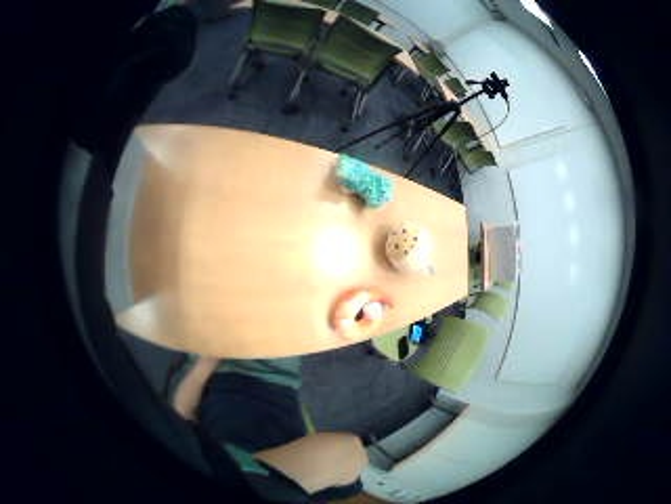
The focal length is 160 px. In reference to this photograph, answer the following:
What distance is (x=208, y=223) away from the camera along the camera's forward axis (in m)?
0.218

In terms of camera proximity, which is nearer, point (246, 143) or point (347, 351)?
point (246, 143)

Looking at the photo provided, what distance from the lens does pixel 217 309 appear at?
0.215 m

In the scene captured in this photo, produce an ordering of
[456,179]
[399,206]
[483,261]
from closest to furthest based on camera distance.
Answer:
[399,206]
[483,261]
[456,179]

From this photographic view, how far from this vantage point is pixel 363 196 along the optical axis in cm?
32.4

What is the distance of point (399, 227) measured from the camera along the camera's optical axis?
1.098ft

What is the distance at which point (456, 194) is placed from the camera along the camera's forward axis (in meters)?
1.867

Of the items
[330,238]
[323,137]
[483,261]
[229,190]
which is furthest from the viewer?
[323,137]

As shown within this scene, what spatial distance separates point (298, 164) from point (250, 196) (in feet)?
0.379

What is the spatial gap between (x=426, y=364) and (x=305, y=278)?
1.051 meters

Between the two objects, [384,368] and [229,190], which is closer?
[229,190]

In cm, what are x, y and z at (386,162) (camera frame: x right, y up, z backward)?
(41.4, 71.7, -129.6)

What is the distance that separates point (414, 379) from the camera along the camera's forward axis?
1.320m

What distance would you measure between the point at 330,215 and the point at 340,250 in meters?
0.077

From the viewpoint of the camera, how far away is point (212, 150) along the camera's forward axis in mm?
216

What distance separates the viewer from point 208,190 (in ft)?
0.712

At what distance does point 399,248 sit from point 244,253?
29.8 centimetres

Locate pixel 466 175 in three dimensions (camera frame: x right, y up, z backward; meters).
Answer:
(1.888, 1.010, -1.848)

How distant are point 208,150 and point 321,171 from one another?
0.775 ft

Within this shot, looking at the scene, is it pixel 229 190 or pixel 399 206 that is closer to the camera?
pixel 229 190

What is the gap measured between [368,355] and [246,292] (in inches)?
49.98

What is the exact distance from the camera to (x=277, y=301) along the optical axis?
26.6 cm

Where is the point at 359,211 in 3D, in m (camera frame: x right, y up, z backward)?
(0.043, 0.072, -0.356)
